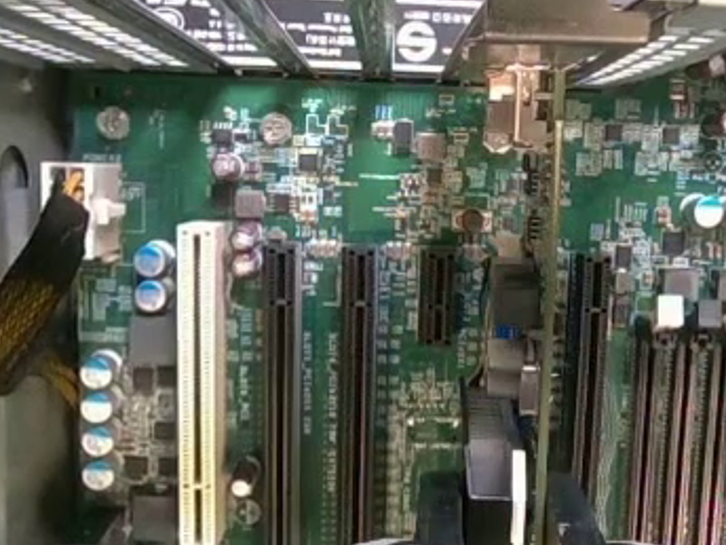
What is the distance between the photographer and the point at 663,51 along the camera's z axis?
144 mm

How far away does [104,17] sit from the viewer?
0.140 meters

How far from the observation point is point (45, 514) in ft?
0.754

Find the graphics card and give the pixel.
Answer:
(509, 400)

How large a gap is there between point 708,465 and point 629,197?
78mm

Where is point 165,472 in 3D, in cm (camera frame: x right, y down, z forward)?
(-5.3, 5.4, 22.9)

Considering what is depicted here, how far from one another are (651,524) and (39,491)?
0.167 m

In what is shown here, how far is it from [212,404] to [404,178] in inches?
3.03

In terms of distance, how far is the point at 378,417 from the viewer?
22.7 centimetres

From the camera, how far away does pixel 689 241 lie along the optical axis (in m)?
0.219

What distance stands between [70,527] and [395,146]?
0.138m

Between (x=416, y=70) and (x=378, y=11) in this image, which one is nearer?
(x=378, y=11)

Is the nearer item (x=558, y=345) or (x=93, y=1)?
(x=93, y=1)

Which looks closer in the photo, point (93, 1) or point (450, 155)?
point (93, 1)

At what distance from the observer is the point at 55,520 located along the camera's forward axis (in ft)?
0.771

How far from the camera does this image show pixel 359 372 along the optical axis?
0.223 m

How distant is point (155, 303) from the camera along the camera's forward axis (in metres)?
0.220

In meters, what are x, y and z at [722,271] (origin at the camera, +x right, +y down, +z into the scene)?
(0.098, 0.000, 0.217)
